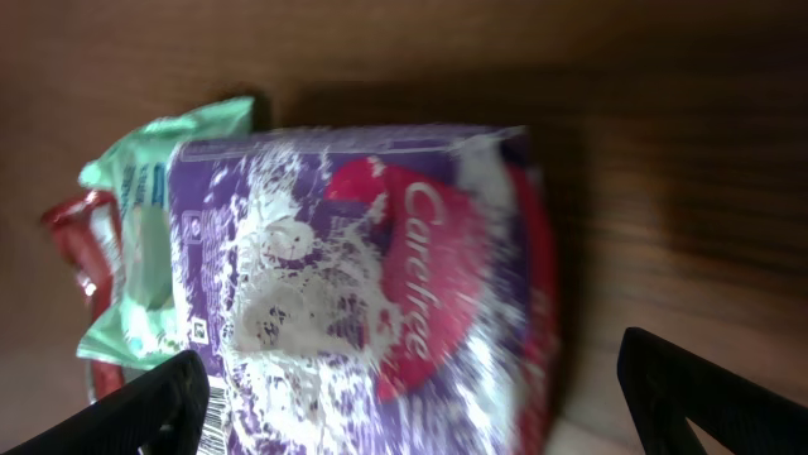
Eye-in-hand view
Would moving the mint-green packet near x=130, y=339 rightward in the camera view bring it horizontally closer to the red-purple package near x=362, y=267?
yes
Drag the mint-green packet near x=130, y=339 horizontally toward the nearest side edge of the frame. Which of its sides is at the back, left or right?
right
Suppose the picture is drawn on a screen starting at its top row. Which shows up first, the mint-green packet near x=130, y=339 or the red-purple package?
the red-purple package
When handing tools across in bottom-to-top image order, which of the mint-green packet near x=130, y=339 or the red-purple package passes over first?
the mint-green packet
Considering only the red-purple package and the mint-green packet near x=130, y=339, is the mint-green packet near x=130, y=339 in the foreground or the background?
the background
